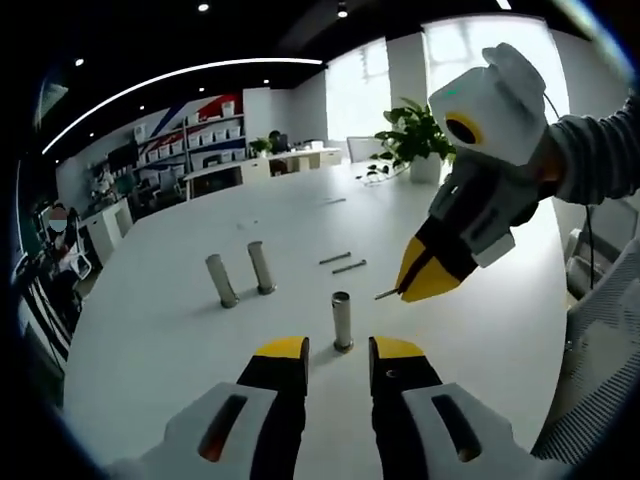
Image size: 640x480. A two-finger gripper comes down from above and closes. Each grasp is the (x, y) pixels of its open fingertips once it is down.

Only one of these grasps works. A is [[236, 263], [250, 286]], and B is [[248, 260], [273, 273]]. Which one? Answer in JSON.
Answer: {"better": "B", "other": "slips"}

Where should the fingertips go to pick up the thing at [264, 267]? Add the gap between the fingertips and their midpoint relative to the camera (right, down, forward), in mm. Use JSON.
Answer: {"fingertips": [[244, 270], [276, 262]], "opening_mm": 41, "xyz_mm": [-89, 26, 244]}

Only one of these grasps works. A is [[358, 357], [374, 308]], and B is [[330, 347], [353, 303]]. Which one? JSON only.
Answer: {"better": "B", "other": "slips"}

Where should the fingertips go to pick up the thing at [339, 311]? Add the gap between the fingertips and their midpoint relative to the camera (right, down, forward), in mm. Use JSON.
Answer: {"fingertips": [[327, 346], [354, 303]], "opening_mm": 53, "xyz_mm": [6, 65, 167]}

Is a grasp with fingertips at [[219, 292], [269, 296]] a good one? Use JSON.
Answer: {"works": false, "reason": "misses"}

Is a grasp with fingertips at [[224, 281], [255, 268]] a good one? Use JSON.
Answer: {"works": false, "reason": "finger_hits_object"}

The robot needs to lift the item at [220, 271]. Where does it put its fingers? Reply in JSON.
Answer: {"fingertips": [[205, 285], [236, 273]]}

